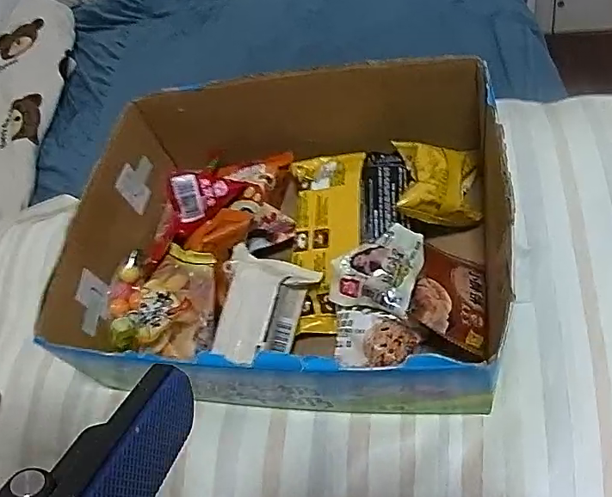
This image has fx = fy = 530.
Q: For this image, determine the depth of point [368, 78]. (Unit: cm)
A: Close to 40.8 cm.
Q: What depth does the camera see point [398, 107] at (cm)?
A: The camera is 42.4 cm from point [398, 107].
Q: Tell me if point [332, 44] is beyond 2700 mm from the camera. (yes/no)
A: no
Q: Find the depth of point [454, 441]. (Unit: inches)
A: It's roughly 13.5 in from the lens.
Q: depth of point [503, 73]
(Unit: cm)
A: I'd estimate 88.6 cm.
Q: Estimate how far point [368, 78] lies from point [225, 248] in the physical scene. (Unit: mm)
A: ~174 mm
